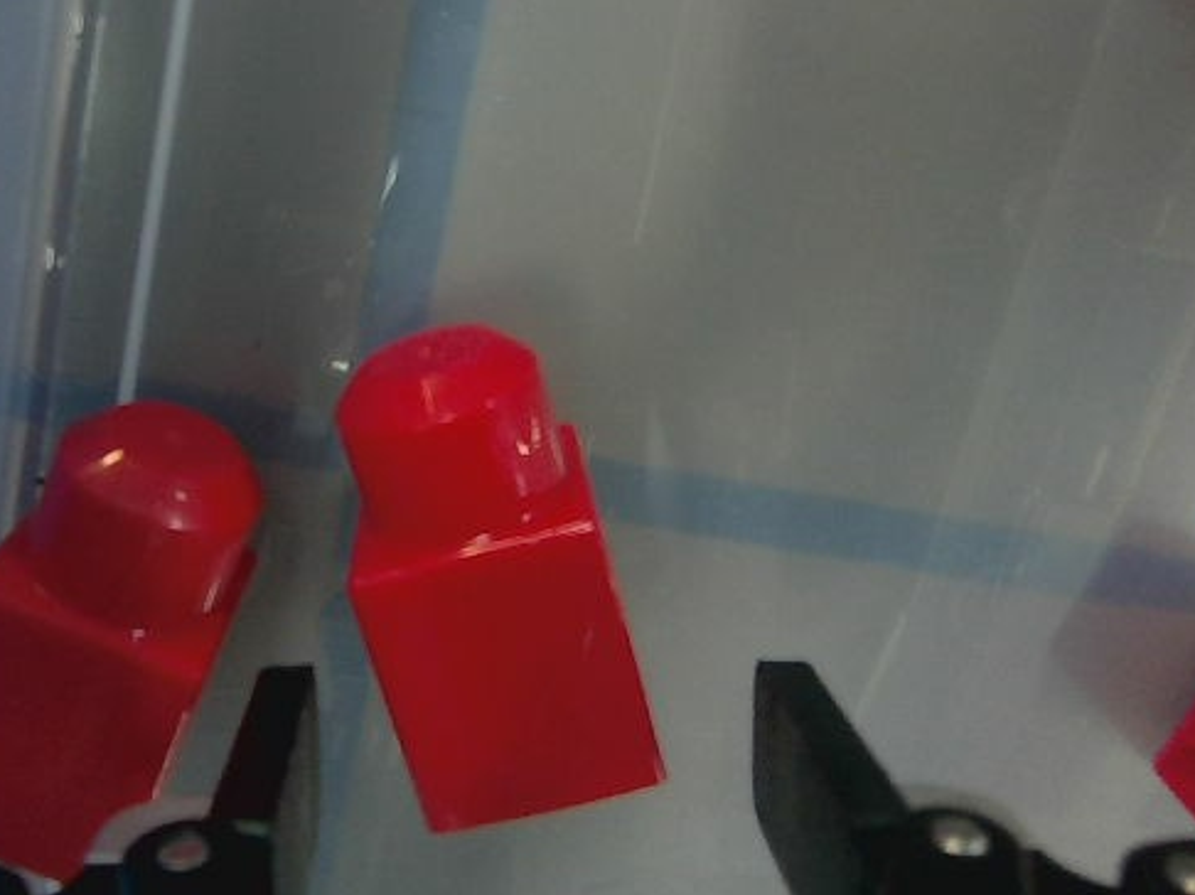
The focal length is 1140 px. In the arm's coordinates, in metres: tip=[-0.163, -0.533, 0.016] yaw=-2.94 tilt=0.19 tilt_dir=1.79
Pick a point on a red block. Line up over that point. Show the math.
Red block: at (497, 638)
Spot straight below the gripper: (532, 719)
Gap right in the image ≈ -0.006 m
Gap up in the image ≈ 0.024 m
Image right, in the arm's axes = (cos(yaw), sin(yaw)) = (cos(-2.94), sin(-2.94)) = (-0.980, -0.200)
Image up, in the arm's axes = (-sin(yaw), cos(yaw)) = (0.200, -0.980)
Move = gap right · image right + gap up · image up = -0.006 · (-0.980, -0.200) + 0.024 · (0.200, -0.980) = (0.011, -0.022) m
New position = tip + move = (-0.163, -0.533) + (0.011, -0.022) = (-0.152, -0.555) m
Distance to move = √(0.011² + (-0.022)²) = 0.025 m
Already lined up (within 0.02 m)? 0.025 ≥ 0.02, so no
